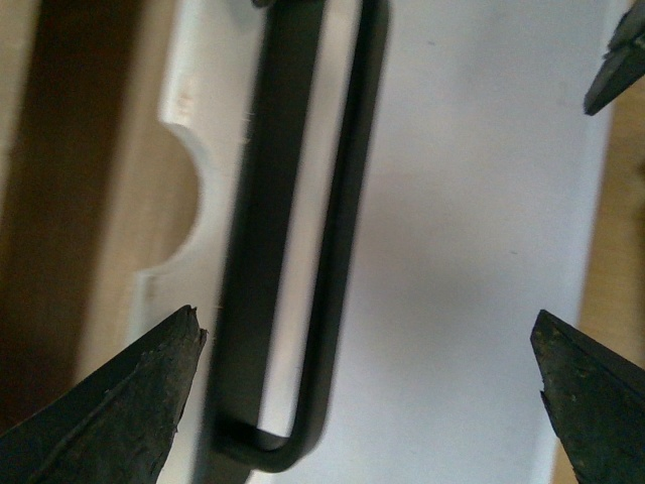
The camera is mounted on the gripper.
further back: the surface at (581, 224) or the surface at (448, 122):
the surface at (448, 122)
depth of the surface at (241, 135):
11.2 centimetres
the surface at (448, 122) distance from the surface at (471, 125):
1.5 centimetres
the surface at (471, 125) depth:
26.7 centimetres
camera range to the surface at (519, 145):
25.2 centimetres
